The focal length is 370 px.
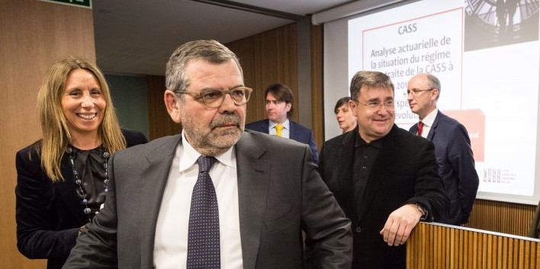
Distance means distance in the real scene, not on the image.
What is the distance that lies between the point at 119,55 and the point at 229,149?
7265mm

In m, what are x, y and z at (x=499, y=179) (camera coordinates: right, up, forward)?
(2.13, -0.42, 3.38)

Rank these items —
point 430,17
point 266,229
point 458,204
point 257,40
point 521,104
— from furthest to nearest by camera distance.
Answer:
point 257,40, point 430,17, point 521,104, point 458,204, point 266,229

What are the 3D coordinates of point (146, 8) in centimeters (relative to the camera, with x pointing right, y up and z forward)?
(-158, 161, 465)

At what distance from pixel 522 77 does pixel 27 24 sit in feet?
14.0

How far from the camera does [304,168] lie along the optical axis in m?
1.08

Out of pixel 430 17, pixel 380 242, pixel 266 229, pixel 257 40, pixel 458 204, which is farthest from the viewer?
pixel 257 40

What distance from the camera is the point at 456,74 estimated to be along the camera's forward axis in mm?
3625

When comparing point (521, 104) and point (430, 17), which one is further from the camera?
point (430, 17)

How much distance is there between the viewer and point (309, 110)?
5371 millimetres

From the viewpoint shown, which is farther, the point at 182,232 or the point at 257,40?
the point at 257,40

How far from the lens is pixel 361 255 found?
1651 mm

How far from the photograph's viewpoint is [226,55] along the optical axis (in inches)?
42.8

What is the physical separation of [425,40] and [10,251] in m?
4.37

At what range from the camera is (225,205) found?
1.08 metres

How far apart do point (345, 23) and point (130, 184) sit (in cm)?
419

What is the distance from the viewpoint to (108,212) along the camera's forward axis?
1127mm

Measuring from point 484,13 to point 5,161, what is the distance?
4431 mm

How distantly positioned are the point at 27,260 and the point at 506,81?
447 cm

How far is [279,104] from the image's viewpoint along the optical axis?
3.69m

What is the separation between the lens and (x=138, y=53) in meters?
7.47

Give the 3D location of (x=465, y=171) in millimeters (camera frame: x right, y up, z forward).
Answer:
(1404, -268, 2623)

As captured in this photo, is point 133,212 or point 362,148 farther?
point 362,148
